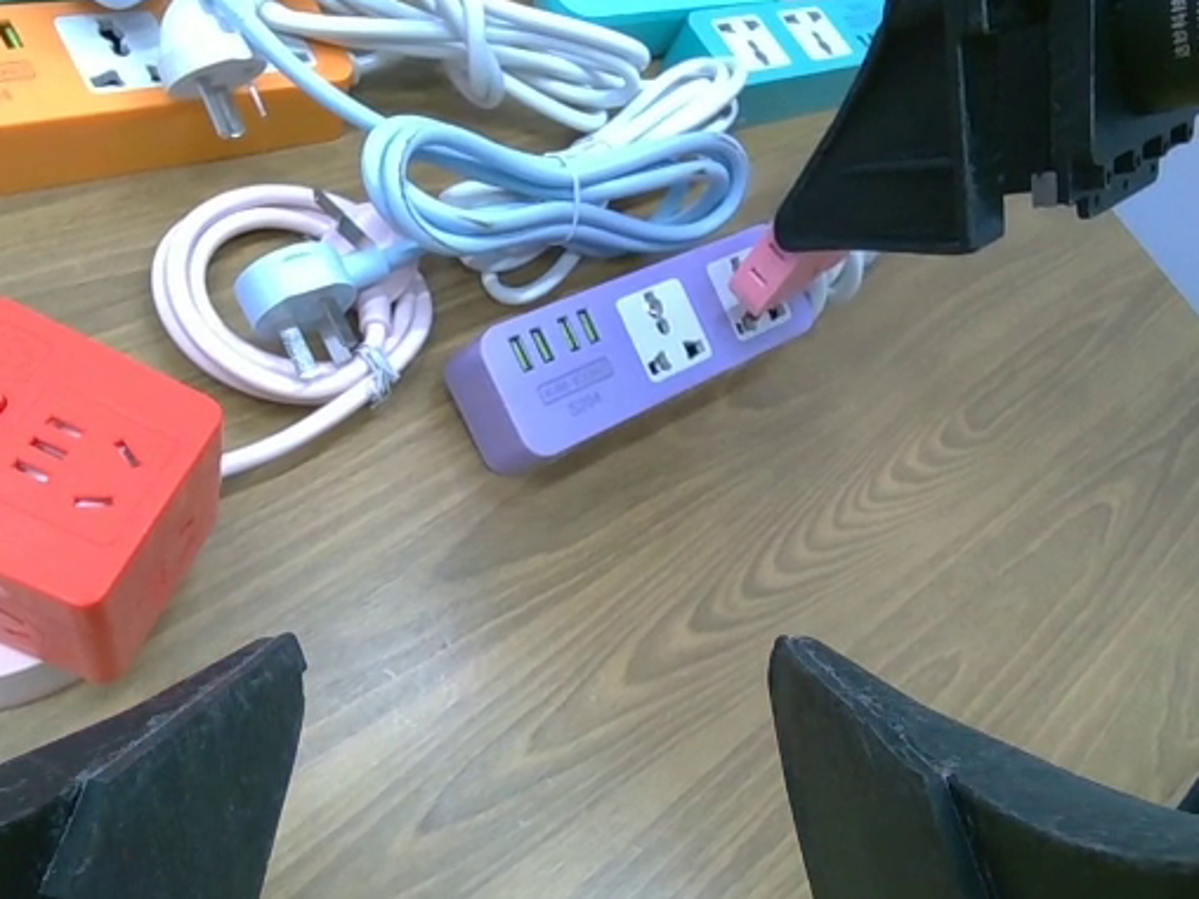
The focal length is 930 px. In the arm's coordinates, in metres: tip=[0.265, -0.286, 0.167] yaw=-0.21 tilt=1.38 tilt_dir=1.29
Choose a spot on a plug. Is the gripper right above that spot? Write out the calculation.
Plug: pixel (206, 57)
Going straight down, the gripper lands at: (373, 829)
Gap right in the picture ≈ -0.086 m
Gap up in the picture ≈ 0.223 m
Picture right, in the arm's axes = (cos(yaw), sin(yaw)) = (cos(-0.21), sin(-0.21)) = (0.978, -0.208)
Picture up, in the arm's axes = (-sin(yaw), cos(yaw)) = (0.208, 0.978)
Move = gap right * picture right + gap up * picture up = -0.086 * (0.978, -0.208) + 0.223 * (0.208, 0.978) = (-0.038, 0.236) m
Goal = tip + move = (0.265, -0.286) + (-0.038, 0.236) = (0.227, -0.050) m
Length of the move = sqrt((-0.038)^2 + 0.236^2) = 0.239 m
Lined up (within 0.02 m)? 0.239 >= 0.02, so no
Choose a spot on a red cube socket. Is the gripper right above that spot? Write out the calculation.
Red cube socket: pixel (29, 491)
Going straight down, the gripper lands at: (373, 829)
Gap right in the picture ≈ -0.093 m
Gap up in the picture ≈ 0.048 m
Picture right, in the arm's axes = (cos(yaw), sin(yaw)) = (cos(-0.21), sin(-0.21)) = (0.978, -0.208)
Picture up, in the arm's axes = (-sin(yaw), cos(yaw)) = (0.208, 0.978)
Move = gap right * picture right + gap up * picture up = -0.093 * (0.978, -0.208) + 0.048 * (0.208, 0.978) = (-0.081, 0.066) m
Goal = tip + move = (0.265, -0.286) + (-0.081, 0.066) = (0.184, -0.220) m
Length of the move = sqrt((-0.081)^2 + 0.066^2) = 0.104 m
Lined up (within 0.02 m)? 0.104 >= 0.02, so no
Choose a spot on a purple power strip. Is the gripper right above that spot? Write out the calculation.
Purple power strip: pixel (562, 373)
Going straight down, the gripper lands at: (373, 829)
Gap right in the picture ≈ 0.047 m
Gap up in the picture ≈ 0.155 m
Picture right, in the arm's axes = (cos(yaw), sin(yaw)) = (cos(-0.21), sin(-0.21)) = (0.978, -0.208)
Picture up, in the arm's axes = (-sin(yaw), cos(yaw)) = (0.208, 0.978)
Move = gap right * picture right + gap up * picture up = 0.047 * (0.978, -0.208) + 0.155 * (0.208, 0.978) = (0.078, 0.142) m
Goal = tip + move = (0.265, -0.286) + (0.078, 0.142) = (0.343, -0.144) m
Length of the move = sqrt(0.078^2 + 0.142^2) = 0.162 m
Lined up (within 0.02 m)? 0.162 >= 0.02, so no
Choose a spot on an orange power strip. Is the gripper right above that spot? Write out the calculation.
Orange power strip: pixel (38, 93)
Going straight down, the gripper lands at: (373, 829)
Gap right in the picture ≈ -0.137 m
Gap up in the picture ≈ 0.217 m
Picture right, in the arm's axes = (cos(yaw), sin(yaw)) = (cos(-0.21), sin(-0.21)) = (0.978, -0.208)
Picture up, in the arm's axes = (-sin(yaw), cos(yaw)) = (0.208, 0.978)
Move = gap right * picture right + gap up * picture up = -0.137 * (0.978, -0.208) + 0.217 * (0.208, 0.978) = (-0.089, 0.241) m
Goal = tip + move = (0.265, -0.286) + (-0.089, 0.241) = (0.176, -0.045) m
Length of the move = sqrt((-0.089)^2 + 0.241^2) = 0.257 m
Lined up (within 0.02 m)? 0.257 >= 0.02, so no
